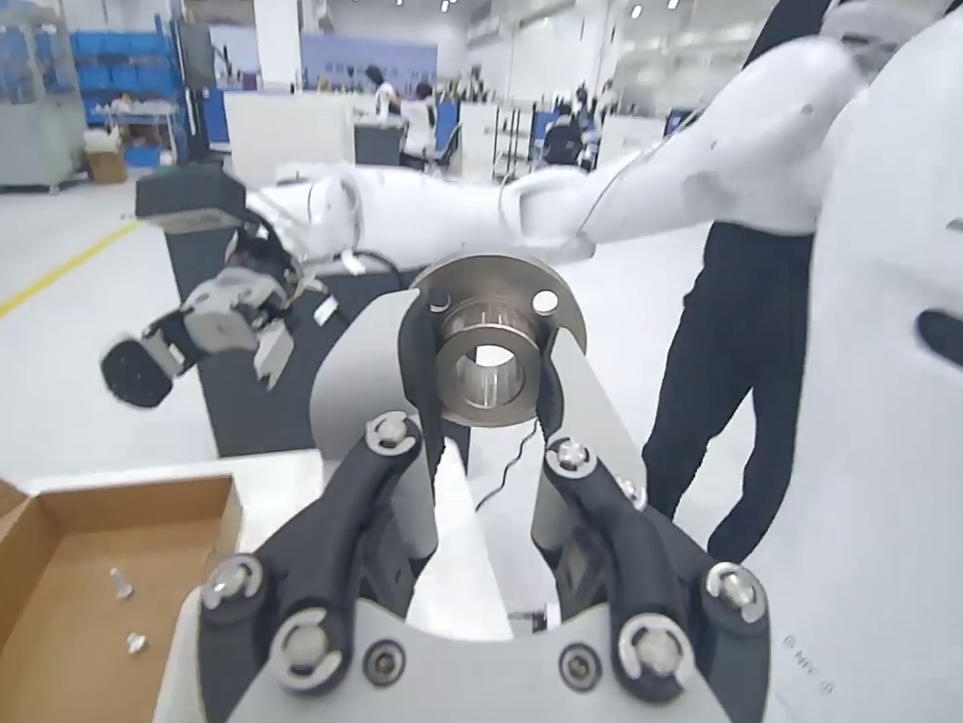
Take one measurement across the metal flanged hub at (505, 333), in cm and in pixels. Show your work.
Real span ≈ 4.9 cm
Edge pixels: (487, 255), (527, 420)
Apparent span = √((527 − 487)² + (420 − 255)²) = 170 px
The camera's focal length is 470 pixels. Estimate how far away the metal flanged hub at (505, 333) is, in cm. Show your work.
Depth = focal length × real span ÷ apparent span = 470 × 4.9 ÷ 170 = 13.5 cm
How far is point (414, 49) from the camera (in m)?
6.464
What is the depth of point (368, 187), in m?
0.489
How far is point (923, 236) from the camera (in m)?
0.185
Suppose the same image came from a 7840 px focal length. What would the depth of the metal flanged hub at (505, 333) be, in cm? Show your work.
Depth = focal length × real span ÷ apparent span = 7840 × 4.9 ÷ 170 = 226.0 cm
